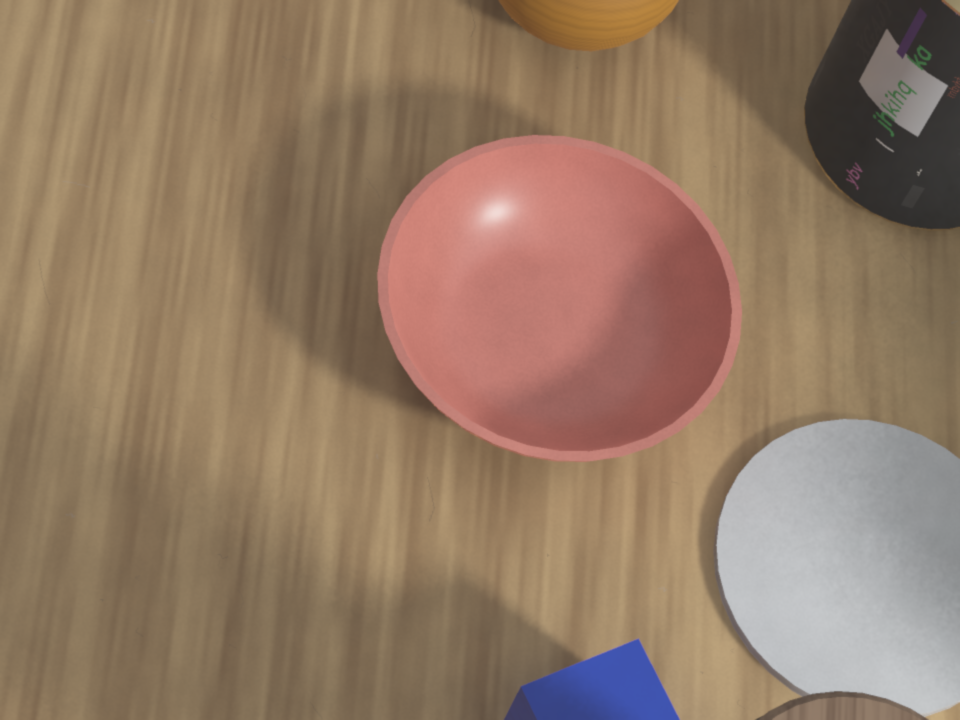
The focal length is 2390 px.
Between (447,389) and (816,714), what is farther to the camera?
(447,389)

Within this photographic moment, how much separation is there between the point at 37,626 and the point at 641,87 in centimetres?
25.9

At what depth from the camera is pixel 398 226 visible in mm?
689

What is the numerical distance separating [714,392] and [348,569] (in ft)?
0.379

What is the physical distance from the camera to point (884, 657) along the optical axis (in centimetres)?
67.8

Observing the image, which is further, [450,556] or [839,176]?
[839,176]

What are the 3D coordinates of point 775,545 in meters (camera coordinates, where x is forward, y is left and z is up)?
(0.688, -0.085, -0.054)

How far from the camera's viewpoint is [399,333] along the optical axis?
67.9 centimetres

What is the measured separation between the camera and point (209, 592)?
0.659m

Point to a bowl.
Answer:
[559,298]

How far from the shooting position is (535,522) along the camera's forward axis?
684 millimetres

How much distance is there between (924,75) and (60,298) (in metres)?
0.258

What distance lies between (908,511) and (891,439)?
0.077ft

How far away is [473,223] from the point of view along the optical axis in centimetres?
71.4

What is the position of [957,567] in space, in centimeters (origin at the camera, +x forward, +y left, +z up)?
(69.4, -13.9, -6.0)

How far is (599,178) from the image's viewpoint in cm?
71.7

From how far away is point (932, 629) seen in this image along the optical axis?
26.92 inches
